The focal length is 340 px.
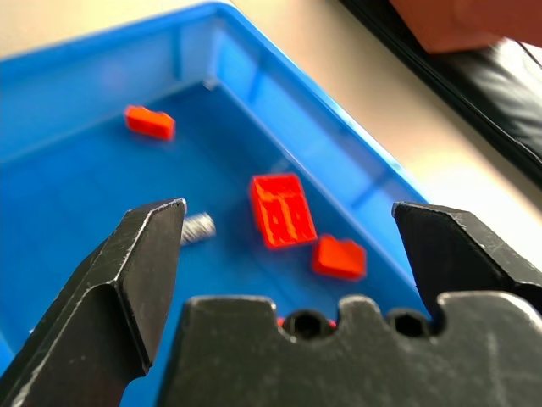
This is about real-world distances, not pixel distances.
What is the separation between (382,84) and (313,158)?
155 millimetres

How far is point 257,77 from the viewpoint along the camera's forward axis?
24.7 cm

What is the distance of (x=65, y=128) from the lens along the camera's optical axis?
0.21 m

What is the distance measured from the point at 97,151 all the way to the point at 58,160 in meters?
0.02

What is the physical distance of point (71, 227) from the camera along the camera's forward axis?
194 millimetres

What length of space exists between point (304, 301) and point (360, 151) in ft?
0.33

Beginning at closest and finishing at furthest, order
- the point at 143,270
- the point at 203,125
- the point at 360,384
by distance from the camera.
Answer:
the point at 360,384 < the point at 143,270 < the point at 203,125

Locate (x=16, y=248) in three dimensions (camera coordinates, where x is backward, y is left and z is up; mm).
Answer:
(-182, 137, -25)

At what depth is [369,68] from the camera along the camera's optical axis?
1.140 ft

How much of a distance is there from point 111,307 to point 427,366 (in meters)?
0.05

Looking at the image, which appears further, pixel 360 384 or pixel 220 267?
pixel 220 267

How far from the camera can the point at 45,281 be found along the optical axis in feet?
0.58

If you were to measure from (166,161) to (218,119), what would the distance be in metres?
0.06

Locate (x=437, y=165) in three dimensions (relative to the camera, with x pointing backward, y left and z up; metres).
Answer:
(-0.305, -0.156, 0.034)

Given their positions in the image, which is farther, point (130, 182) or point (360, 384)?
point (130, 182)

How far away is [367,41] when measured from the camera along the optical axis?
369mm

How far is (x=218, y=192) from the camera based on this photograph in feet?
0.75

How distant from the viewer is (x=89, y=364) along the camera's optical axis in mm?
57

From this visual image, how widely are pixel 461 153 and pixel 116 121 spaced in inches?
12.06

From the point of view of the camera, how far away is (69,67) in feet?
0.60

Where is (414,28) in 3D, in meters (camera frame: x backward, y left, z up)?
(-0.356, -0.158, 0.187)

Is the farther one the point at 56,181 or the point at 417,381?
the point at 56,181

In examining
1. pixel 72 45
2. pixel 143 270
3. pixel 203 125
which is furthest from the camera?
pixel 203 125
